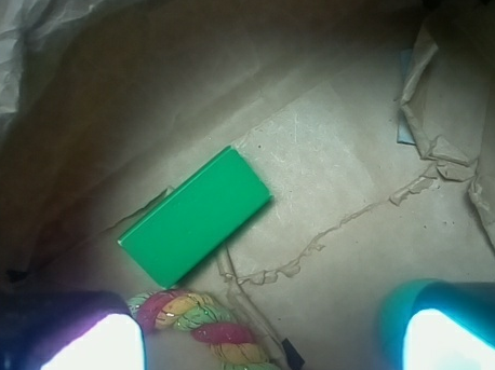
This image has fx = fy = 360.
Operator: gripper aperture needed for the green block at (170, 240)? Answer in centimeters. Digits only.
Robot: 3.0
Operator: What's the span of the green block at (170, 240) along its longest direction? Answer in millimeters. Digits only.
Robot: 63
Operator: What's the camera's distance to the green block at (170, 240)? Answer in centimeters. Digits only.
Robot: 15.2
